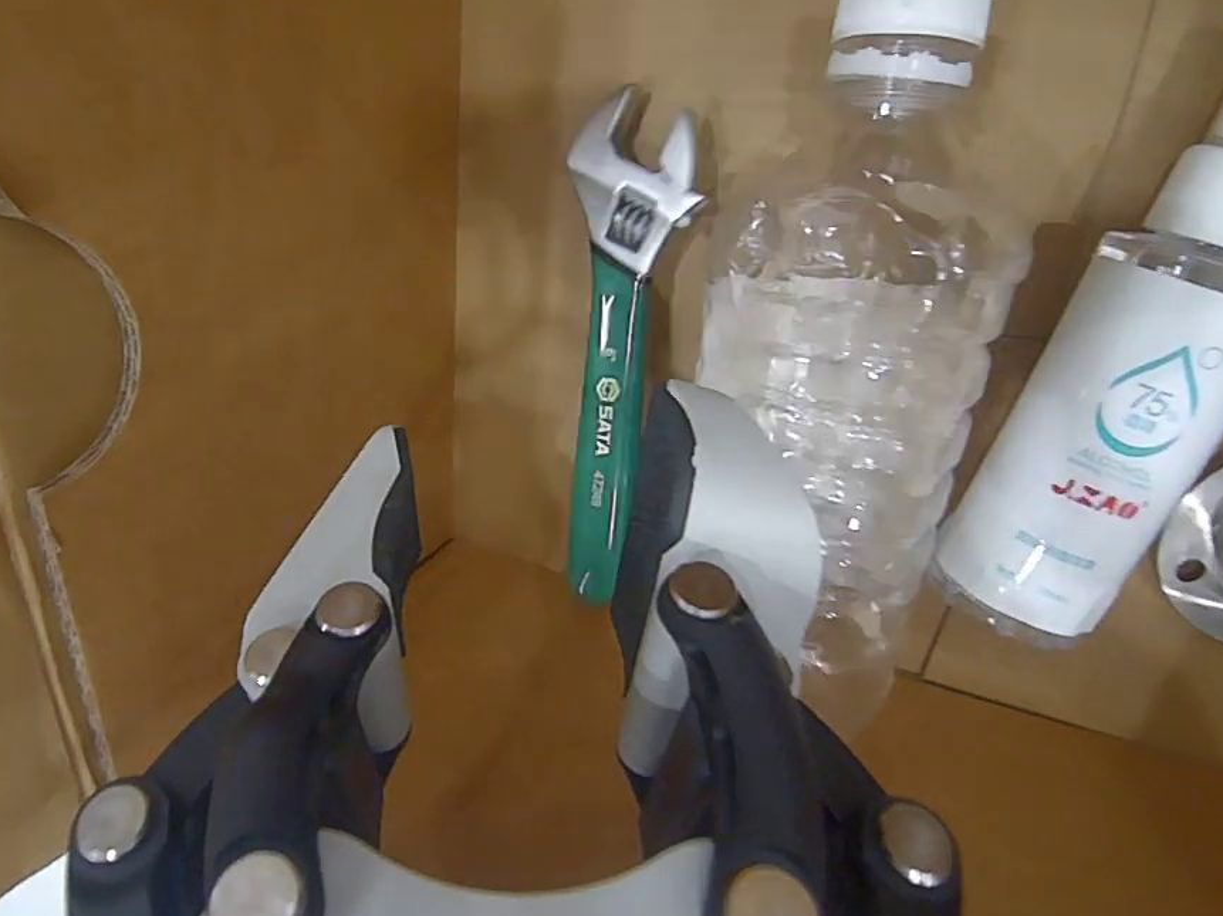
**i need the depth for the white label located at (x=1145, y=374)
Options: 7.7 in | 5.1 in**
5.1 in

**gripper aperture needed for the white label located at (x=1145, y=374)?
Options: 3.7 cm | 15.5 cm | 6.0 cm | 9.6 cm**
3.7 cm

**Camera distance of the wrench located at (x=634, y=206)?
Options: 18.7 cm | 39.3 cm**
18.7 cm

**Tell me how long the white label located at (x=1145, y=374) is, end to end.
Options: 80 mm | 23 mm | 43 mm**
80 mm

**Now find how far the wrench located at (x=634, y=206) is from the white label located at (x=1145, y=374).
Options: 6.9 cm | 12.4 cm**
12.4 cm

